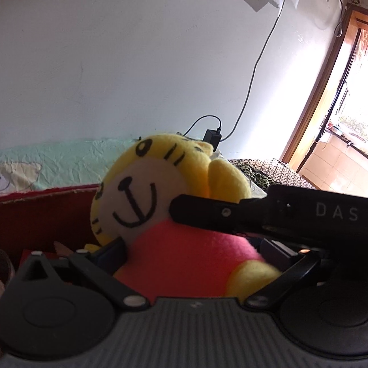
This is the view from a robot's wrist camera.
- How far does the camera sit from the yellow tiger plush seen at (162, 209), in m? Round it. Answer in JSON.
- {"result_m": 0.13}
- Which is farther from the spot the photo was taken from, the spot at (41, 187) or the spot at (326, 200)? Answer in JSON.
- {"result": "spot at (41, 187)"}
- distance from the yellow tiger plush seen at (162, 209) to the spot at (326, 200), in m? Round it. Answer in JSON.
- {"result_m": 0.09}
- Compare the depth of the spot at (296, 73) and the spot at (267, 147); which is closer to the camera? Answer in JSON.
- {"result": "spot at (296, 73)"}
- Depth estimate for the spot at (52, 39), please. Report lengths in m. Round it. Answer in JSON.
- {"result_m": 0.35}
